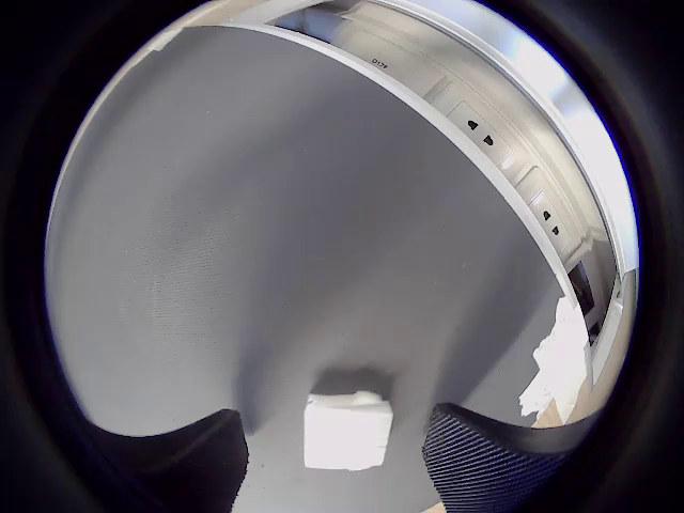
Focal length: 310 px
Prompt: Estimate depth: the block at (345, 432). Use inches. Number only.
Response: 2.8

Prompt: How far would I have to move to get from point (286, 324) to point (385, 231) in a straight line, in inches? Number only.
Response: 1.5

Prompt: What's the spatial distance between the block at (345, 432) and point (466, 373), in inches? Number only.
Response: 1.7

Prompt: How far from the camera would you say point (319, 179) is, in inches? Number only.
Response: 3.3

